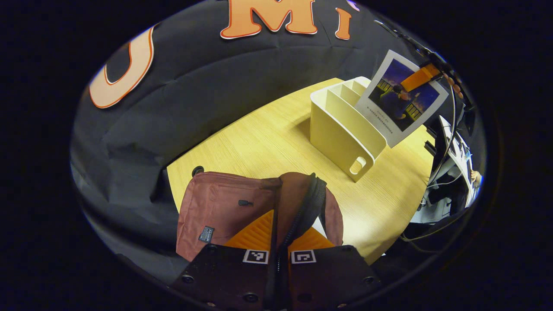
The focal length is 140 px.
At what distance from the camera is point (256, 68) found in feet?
1.173

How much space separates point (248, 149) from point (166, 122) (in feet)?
0.975

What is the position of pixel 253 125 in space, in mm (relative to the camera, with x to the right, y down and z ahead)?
(-85, -140, 519)

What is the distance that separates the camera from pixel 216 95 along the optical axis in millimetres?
362

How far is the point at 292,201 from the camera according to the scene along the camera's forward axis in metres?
0.135

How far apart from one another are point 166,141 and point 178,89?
0.206m

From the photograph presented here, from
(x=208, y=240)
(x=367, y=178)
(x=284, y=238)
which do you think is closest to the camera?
(x=284, y=238)

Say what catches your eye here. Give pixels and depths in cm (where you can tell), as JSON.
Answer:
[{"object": "book", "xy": [402, 99]}, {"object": "wooden table", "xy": [268, 142], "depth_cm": 47.0}, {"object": "cream bookshelf", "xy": [341, 125], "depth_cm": 28.3}, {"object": "schoolbag", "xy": [224, 207], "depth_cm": 28.7}]

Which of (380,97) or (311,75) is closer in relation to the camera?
(380,97)

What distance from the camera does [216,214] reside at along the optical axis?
0.901 feet

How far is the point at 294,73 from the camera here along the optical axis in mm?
491

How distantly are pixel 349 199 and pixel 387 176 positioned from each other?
19.4 centimetres

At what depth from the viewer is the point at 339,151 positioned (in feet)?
1.142

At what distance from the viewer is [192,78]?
0.262 m

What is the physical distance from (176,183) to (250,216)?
1.055ft

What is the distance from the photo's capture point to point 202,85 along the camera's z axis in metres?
0.300

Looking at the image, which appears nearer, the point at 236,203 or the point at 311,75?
the point at 236,203

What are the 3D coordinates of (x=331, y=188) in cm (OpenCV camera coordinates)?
(16.0, 9.9, 36.4)
